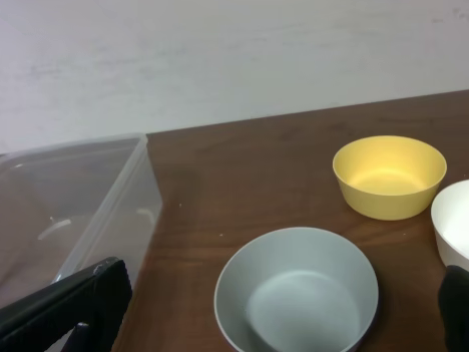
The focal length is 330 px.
how far should the hand go to the side and up or down to be in front of the container at 297,293
Answer: Right 1 cm / down 14 cm
Tell me the gap between the fingertips and the yellow bowl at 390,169.
Answer: 34 cm
How far in front of the end effector tip, along its axis, is the container at 297,293?
Answer: 14 cm
